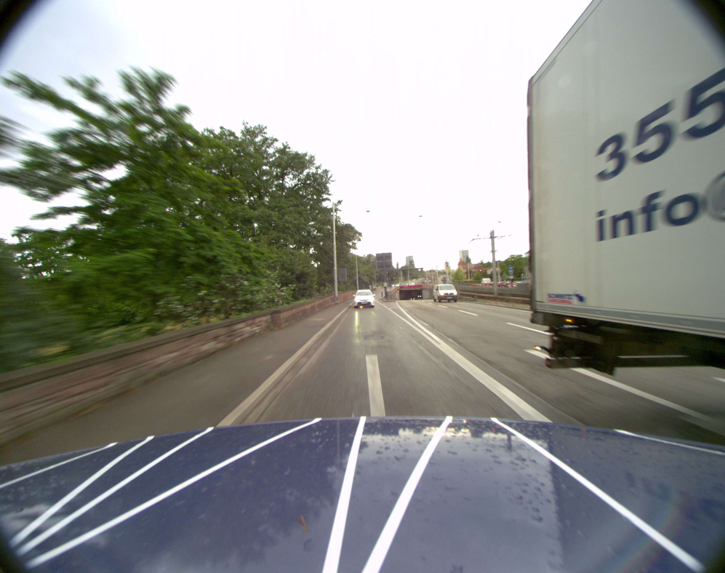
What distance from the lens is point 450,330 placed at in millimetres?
8762

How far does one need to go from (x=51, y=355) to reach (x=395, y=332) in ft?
26.5

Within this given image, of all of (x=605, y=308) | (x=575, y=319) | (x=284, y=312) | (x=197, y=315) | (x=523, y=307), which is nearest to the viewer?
(x=605, y=308)

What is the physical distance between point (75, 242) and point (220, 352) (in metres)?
6.51

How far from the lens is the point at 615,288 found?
6.92ft

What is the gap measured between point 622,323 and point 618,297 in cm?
21

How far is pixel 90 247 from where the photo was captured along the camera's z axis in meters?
9.28

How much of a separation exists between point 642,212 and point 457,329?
741 centimetres

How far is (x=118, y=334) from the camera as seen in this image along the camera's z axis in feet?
23.6

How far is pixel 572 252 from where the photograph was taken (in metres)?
2.51

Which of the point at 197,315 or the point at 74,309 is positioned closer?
the point at 74,309

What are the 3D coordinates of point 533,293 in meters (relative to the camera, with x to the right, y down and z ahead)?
(2.10, 0.06, 3.16)

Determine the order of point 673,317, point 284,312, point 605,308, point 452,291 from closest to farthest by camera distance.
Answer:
point 673,317
point 605,308
point 284,312
point 452,291

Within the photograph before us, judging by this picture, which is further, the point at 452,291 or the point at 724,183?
the point at 452,291

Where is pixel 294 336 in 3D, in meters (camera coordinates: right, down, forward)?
(-2.36, 1.62, 8.71)

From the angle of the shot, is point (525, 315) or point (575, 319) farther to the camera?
point (525, 315)

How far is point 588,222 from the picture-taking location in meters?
2.34

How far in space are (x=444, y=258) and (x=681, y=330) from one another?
208ft

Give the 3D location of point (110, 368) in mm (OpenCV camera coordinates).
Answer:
(-3547, 1104, 3561)

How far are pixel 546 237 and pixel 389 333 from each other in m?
6.34

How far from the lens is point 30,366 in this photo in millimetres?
3756

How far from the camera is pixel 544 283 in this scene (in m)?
2.99

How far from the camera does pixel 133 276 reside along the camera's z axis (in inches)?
308
